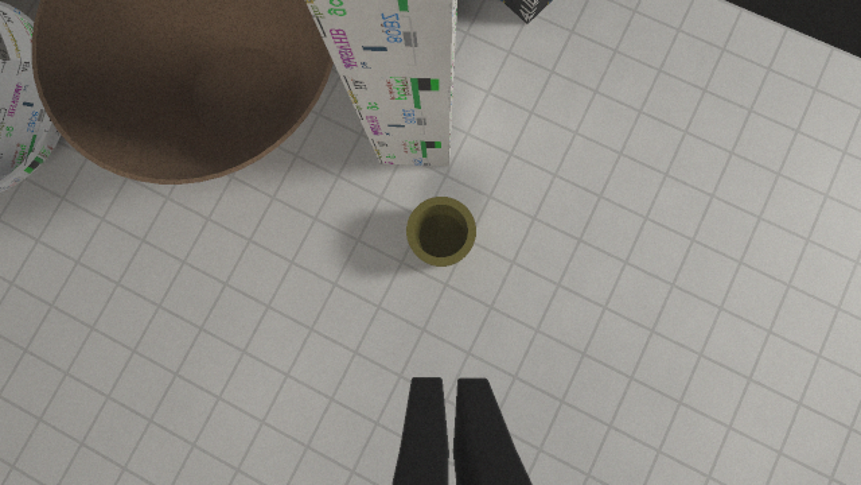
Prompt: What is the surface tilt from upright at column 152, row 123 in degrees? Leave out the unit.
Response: 33

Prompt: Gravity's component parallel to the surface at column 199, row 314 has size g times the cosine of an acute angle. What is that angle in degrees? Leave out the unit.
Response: 90

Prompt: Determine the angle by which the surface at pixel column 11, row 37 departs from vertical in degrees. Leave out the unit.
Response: 43

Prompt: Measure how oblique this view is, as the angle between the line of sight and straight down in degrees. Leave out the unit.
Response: 8

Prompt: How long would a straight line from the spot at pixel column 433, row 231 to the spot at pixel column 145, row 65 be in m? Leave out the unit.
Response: 0.185

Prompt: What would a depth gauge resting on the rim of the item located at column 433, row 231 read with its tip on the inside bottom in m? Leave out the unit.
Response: 0.021

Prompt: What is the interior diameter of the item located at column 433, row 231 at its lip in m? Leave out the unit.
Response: 0.028

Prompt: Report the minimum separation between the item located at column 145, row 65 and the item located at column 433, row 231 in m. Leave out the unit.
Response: 0.072

